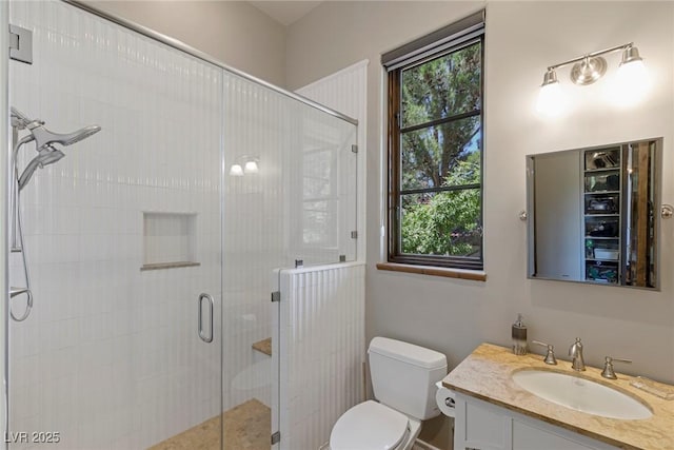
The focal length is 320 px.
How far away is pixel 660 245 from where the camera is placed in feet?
3.92

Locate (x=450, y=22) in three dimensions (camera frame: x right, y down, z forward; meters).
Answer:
(0.65, -1.15, 1.80)

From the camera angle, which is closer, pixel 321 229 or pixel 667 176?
pixel 667 176

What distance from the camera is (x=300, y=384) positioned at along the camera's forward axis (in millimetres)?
1702

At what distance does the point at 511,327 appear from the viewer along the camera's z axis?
1561mm

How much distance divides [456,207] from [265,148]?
1.19m

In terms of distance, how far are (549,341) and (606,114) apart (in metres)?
1.02

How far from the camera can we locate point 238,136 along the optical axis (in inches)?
70.9

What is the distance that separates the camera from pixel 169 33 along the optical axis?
6.87ft

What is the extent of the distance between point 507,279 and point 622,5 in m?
1.25

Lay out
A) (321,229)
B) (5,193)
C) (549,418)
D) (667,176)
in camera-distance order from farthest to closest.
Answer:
(321,229) → (667,176) → (549,418) → (5,193)

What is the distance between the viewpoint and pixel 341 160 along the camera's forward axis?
2.15m

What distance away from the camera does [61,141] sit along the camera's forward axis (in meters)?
1.40

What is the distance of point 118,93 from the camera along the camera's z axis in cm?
170

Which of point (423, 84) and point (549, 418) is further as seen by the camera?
point (423, 84)

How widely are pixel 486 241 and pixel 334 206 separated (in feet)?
3.11

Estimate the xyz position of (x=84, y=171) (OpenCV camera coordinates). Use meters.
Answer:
(-1.31, -0.28, 1.63)

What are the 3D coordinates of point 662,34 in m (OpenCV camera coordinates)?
(1.26, -0.74, 1.22)

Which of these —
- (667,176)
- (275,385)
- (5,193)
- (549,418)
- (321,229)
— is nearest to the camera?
(5,193)

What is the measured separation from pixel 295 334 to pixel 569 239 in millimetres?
1378

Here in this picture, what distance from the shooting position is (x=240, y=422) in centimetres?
182

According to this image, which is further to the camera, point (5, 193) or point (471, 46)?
point (471, 46)

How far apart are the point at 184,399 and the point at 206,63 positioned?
1.95 meters
